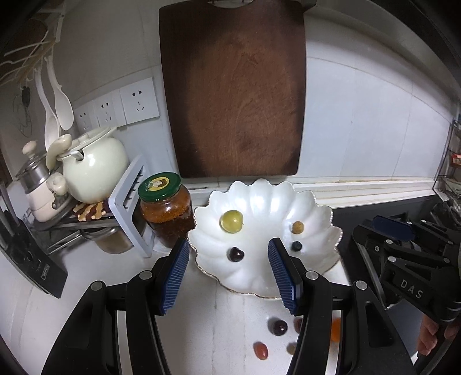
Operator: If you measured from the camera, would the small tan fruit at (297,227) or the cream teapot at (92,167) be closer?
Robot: the cream teapot
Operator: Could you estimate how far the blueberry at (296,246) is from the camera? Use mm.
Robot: approx. 318 mm
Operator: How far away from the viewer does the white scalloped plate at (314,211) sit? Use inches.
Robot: approx. 13.9 in
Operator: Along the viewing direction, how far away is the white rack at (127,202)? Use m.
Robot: approx. 0.291 m
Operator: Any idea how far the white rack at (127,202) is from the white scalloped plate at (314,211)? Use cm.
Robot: approx. 38.1 cm
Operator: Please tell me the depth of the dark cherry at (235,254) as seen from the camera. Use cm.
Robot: approx. 31.0 cm
